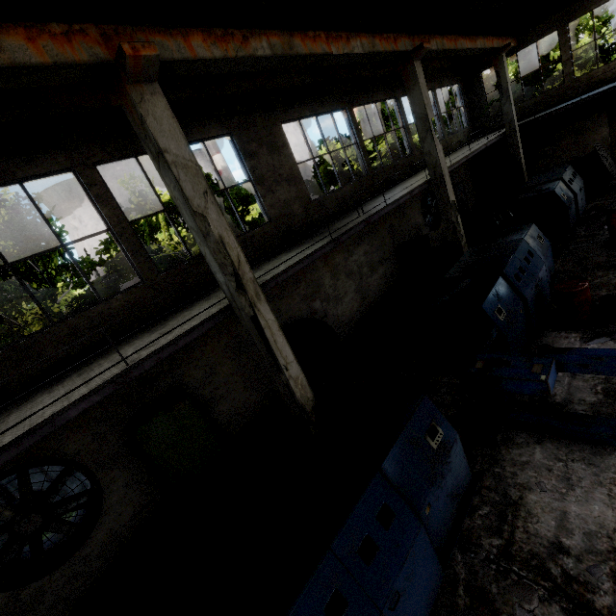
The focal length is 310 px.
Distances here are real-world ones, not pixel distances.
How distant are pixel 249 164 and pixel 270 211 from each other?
1.43m

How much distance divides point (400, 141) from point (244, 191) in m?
13.0

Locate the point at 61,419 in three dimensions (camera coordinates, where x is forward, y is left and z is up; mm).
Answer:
(4156, 3331, -1500)

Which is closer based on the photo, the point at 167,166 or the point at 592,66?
the point at 167,166

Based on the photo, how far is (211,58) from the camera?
5.10 metres

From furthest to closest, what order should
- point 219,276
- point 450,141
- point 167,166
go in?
point 450,141, point 219,276, point 167,166

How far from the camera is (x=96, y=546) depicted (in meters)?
6.32

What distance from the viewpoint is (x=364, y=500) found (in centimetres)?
368

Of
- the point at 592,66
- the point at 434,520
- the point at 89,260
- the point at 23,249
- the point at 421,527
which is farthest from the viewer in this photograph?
the point at 592,66

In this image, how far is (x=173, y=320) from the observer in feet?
21.5

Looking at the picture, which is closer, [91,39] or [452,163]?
[91,39]

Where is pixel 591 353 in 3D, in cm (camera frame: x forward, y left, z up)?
(446, -411, -66)

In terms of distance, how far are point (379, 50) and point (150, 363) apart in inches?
379

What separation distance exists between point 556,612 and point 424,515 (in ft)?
5.13

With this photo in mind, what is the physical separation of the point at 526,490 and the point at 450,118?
45.5m

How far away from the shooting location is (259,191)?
30.1ft

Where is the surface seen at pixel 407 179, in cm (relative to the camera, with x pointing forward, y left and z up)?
(1437, -465, 599)

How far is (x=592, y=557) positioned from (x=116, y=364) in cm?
671

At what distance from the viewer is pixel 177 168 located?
4680mm

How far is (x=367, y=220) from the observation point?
28.5 ft

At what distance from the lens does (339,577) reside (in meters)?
3.24

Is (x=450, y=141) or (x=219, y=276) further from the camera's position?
(x=450, y=141)

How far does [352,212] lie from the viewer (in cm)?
1130
